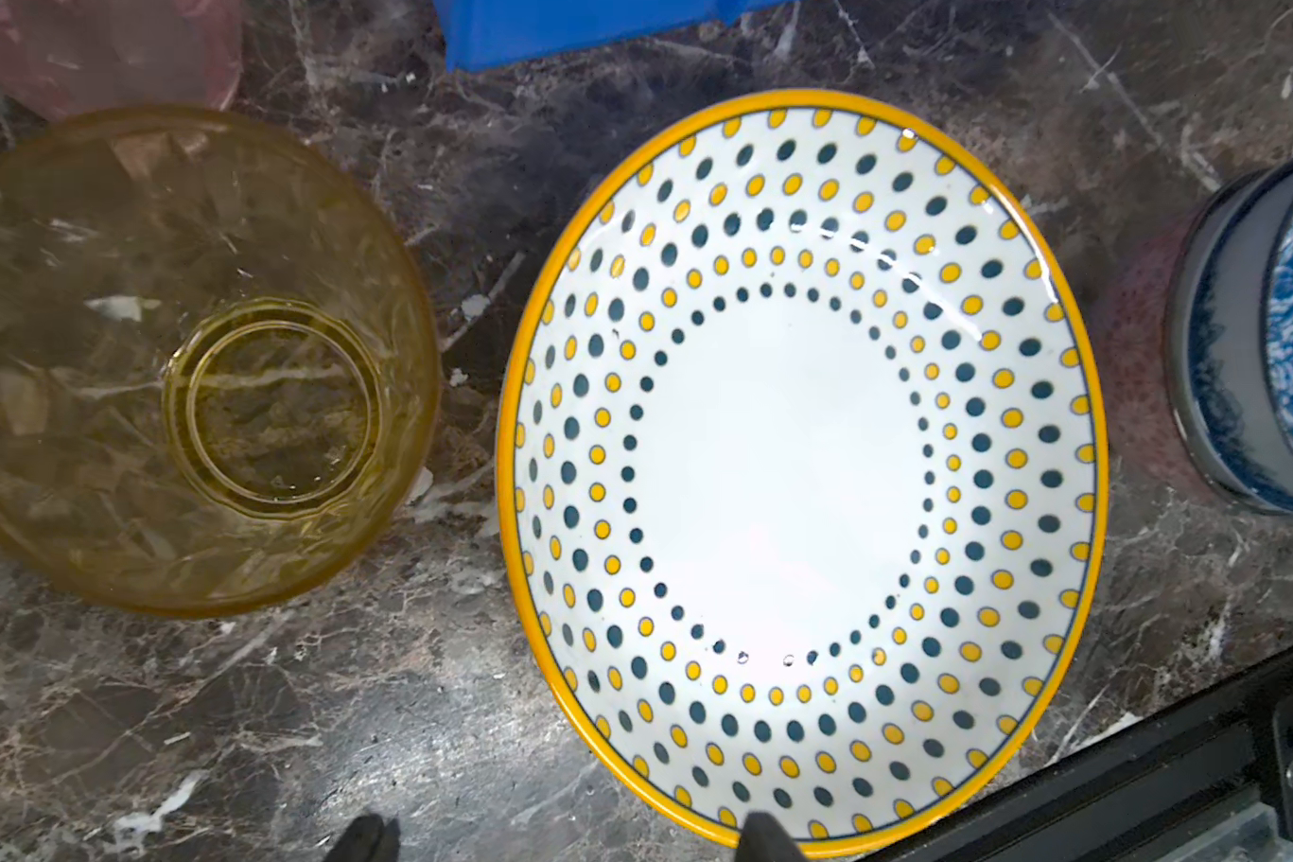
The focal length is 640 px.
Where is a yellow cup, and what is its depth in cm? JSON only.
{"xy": [171, 359], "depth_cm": 18.6}
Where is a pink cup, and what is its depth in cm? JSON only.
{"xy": [72, 13], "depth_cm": 12.0}
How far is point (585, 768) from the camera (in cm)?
22.7
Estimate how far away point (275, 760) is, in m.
0.20
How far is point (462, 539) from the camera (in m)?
0.21
